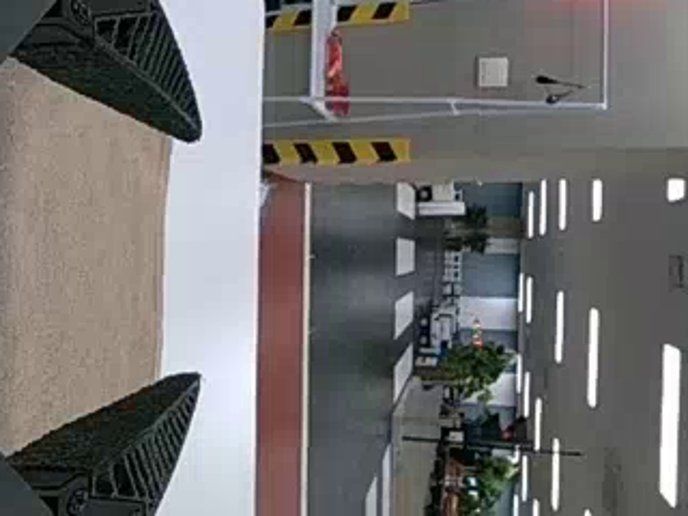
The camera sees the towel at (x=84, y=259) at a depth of 0.36 meters.
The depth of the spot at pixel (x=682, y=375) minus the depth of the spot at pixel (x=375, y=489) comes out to -2.17 meters.
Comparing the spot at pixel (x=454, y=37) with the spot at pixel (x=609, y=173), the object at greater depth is the spot at pixel (x=609, y=173).
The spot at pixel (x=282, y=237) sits 2.88 meters from the camera.
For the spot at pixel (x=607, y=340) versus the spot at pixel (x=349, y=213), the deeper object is the spot at pixel (x=607, y=340).
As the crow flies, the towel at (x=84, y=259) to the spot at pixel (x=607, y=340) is 6.05 meters.
